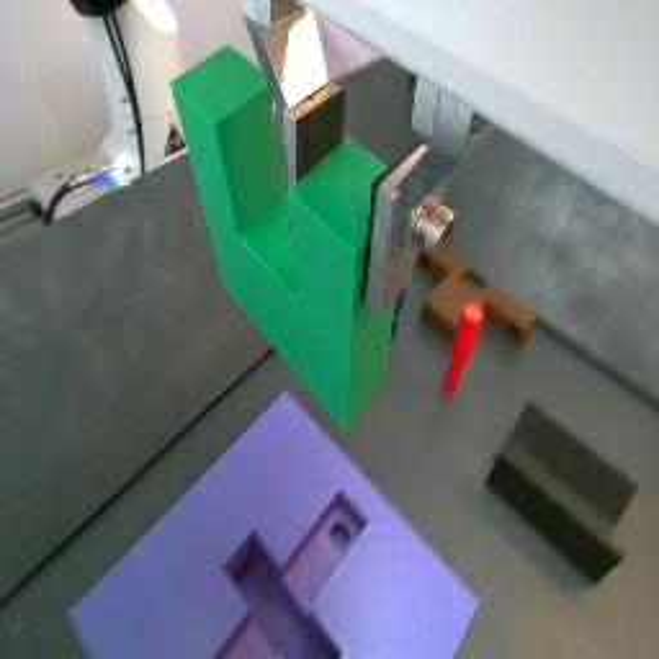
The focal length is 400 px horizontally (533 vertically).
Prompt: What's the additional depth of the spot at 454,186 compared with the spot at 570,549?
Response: 10.3in

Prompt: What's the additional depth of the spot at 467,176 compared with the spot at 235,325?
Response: 5.9in

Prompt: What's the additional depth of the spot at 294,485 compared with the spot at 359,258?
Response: 9.6in

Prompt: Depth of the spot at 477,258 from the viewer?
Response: 24.8in

